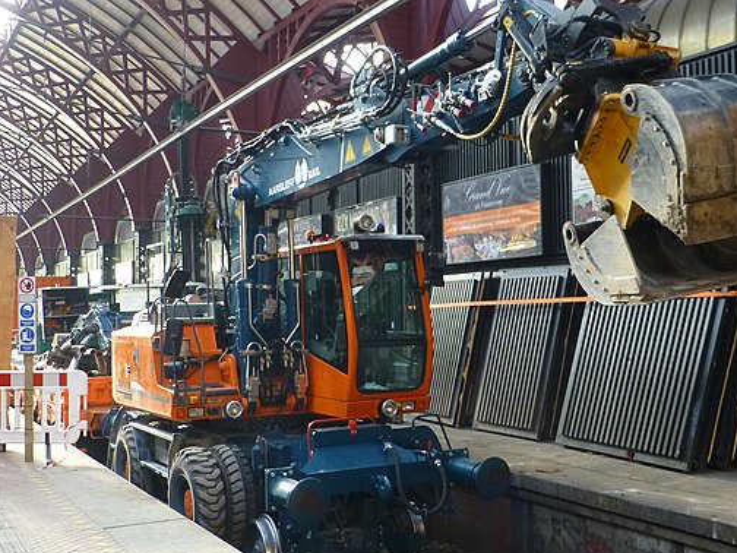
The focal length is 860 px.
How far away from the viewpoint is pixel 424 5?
47.2 feet

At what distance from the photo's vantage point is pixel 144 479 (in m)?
9.90

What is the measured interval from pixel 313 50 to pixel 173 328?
14.1 ft

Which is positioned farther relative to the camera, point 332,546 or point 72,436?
point 72,436

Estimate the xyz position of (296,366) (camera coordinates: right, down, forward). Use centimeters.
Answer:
(-67, 84, 808)

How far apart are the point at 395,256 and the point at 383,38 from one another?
25.6 feet

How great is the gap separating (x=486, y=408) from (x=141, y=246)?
22.9 meters

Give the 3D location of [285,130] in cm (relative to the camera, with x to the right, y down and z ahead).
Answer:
(-81, -144, 856)

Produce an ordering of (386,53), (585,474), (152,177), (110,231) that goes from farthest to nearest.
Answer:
(110,231), (152,177), (585,474), (386,53)

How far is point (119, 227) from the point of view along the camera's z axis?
37.5m

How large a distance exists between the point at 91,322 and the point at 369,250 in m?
9.71

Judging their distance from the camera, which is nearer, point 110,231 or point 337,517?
point 337,517

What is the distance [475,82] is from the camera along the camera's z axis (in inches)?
230

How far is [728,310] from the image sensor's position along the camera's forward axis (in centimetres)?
898

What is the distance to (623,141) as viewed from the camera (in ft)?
14.1

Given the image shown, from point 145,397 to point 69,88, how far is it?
87.3 feet

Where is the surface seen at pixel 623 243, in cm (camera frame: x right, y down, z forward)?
(131, -17, 433)

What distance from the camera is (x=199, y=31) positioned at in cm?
2241

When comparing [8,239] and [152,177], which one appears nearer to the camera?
[8,239]

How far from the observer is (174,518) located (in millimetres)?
6442

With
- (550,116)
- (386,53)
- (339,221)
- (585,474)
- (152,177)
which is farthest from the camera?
(152,177)

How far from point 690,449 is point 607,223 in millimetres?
5127

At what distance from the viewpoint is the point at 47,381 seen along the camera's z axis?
29.9 ft
